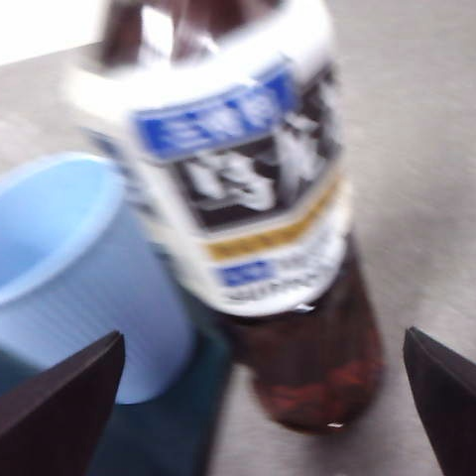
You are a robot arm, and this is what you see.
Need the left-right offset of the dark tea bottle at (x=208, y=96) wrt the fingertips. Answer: The off-center distance of the dark tea bottle at (x=208, y=96) from the gripper centerline is 12 millimetres left.
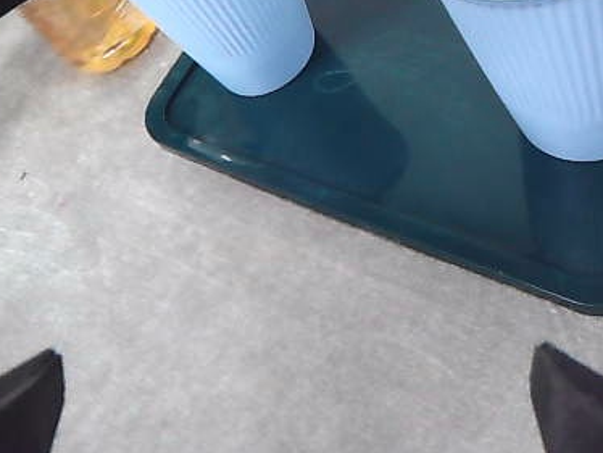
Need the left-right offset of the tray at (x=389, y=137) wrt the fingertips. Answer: The off-center distance of the tray at (x=389, y=137) from the gripper centerline is 41 millimetres right.
